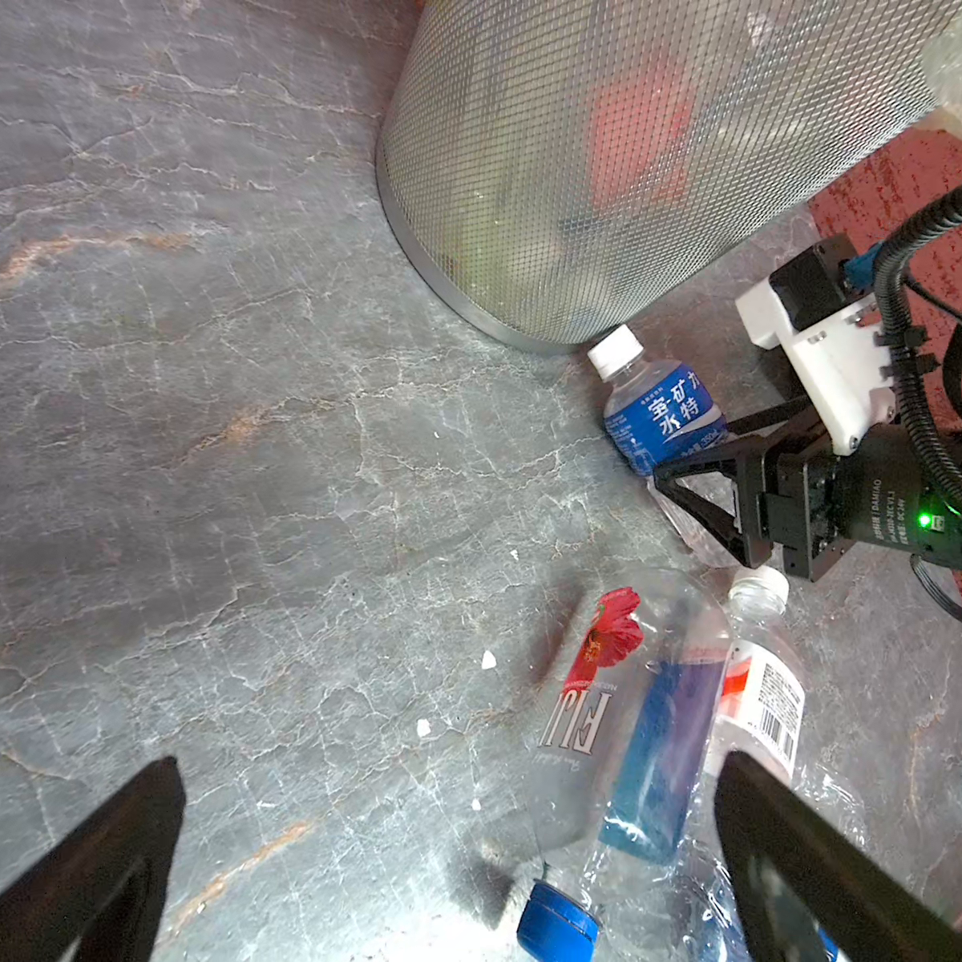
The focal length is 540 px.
Prompt: Robot, is the bin @ (x=601, y=167) under 0.3 m from your finger tips? Reply YES or NO.
Response: YES

